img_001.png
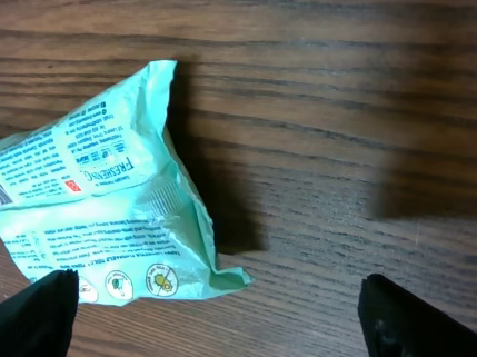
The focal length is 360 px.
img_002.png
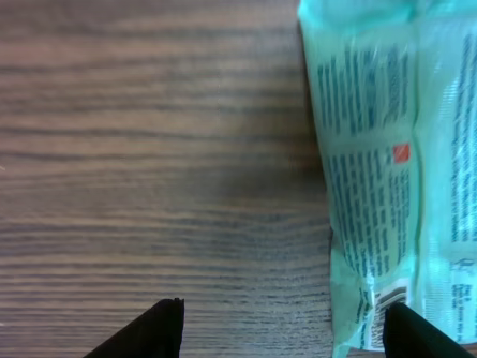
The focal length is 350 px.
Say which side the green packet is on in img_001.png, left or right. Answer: left
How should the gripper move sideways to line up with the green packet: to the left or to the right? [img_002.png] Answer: right
